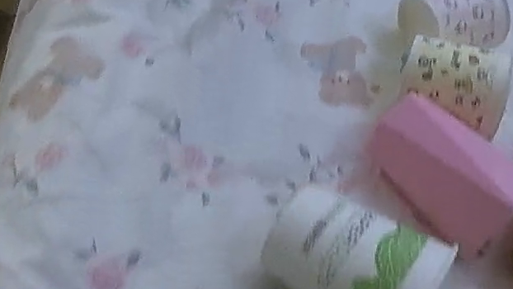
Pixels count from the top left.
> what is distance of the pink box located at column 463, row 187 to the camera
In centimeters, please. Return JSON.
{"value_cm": 28.1}
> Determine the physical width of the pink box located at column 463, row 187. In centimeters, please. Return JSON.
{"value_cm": 6.1}
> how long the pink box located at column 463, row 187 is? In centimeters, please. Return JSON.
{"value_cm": 9.8}
